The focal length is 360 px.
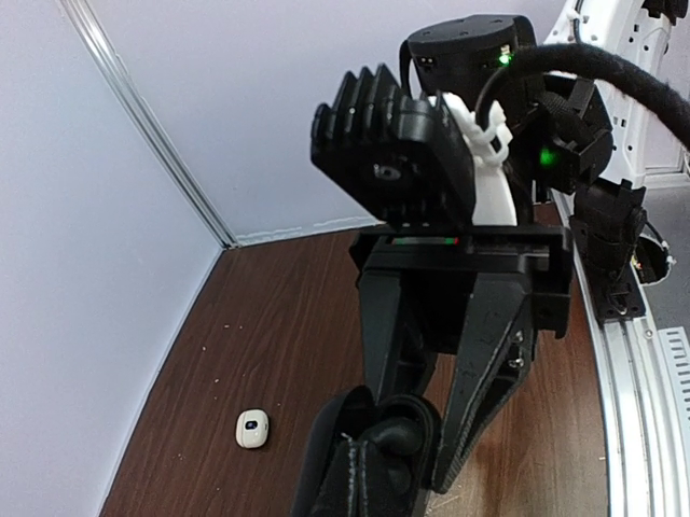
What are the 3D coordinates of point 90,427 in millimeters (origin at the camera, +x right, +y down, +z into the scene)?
(-453, 269, 467)

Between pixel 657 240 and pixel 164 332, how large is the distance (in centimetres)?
88.6

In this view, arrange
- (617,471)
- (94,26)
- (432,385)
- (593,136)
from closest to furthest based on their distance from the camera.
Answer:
1. (593,136)
2. (617,471)
3. (432,385)
4. (94,26)

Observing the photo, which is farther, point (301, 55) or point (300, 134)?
point (300, 134)

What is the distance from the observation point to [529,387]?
0.364 m

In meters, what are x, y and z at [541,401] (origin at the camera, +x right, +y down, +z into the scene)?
(0.207, 0.145, 0.347)

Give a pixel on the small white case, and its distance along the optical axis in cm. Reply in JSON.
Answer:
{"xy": [252, 429], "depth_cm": 43.0}

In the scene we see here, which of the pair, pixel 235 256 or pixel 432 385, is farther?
pixel 235 256

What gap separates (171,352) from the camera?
628mm

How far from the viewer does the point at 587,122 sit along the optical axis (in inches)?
7.23

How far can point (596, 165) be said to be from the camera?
0.193 m

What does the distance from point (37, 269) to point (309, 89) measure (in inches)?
21.42

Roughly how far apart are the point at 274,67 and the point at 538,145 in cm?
49.7

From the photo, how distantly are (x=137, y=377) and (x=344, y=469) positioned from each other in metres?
0.669

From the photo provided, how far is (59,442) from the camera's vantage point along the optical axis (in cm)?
40.8

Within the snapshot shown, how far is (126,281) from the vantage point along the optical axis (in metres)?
0.595

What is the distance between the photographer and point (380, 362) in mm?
131

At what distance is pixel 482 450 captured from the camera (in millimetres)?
337
